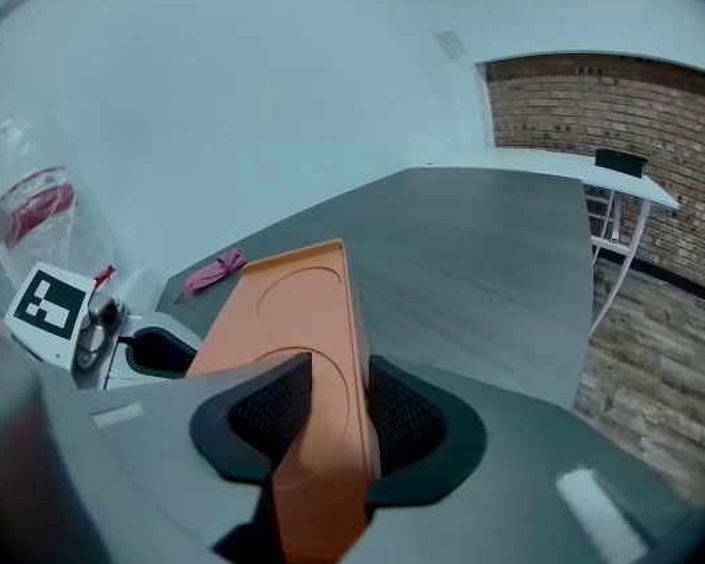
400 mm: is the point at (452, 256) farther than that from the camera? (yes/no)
no
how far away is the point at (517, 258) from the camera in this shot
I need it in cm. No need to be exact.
Roughly 23 cm.
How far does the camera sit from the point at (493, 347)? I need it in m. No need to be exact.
The point at (493, 347) sits about 0.15 m away.
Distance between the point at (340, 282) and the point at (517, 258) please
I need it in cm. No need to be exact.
Just about 25 cm.
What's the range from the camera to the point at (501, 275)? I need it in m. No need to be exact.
I'd estimate 0.21 m.
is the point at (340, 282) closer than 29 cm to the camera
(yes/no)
yes
